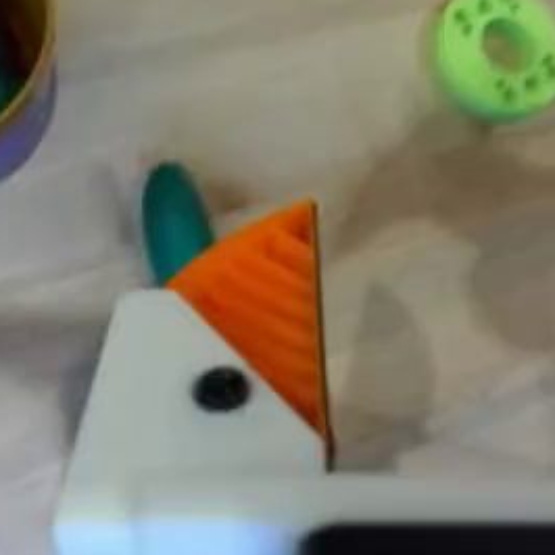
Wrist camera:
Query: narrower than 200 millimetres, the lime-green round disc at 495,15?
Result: yes
